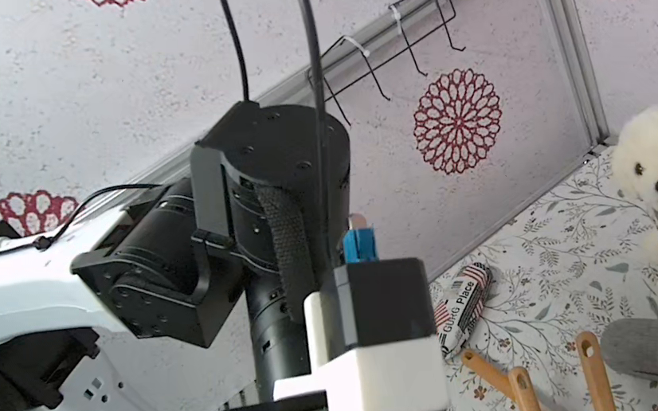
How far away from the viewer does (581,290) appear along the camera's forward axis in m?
0.696

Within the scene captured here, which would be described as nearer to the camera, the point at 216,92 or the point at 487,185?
the point at 216,92

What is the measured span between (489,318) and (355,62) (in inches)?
15.79

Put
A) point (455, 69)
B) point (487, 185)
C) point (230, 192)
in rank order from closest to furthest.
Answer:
point (230, 192), point (455, 69), point (487, 185)

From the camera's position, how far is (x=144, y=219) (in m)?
0.336

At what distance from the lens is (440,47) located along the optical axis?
33.10 inches

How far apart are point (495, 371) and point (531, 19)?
557 mm

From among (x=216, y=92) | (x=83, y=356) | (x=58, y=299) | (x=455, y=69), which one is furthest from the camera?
(x=455, y=69)

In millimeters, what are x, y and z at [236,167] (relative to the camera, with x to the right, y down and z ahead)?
(-38, -16, 240)

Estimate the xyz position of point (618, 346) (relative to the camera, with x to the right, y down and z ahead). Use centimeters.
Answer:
(33.3, 15.0, 57.3)

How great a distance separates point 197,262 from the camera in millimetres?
304

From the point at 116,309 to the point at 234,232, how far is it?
10.0 centimetres

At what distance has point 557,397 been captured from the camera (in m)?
0.602

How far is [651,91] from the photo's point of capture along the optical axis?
31.02 inches

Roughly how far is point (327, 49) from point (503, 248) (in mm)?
404

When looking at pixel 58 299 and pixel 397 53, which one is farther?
pixel 397 53

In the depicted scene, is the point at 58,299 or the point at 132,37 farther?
the point at 132,37

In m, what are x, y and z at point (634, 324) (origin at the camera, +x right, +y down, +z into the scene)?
(0.354, 0.128, 0.575)

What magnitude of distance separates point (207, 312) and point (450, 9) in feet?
2.158

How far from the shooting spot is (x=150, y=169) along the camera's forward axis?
0.780m

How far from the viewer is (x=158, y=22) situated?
0.728 metres

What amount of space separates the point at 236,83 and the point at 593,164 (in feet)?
1.988

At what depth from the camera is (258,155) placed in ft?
0.798
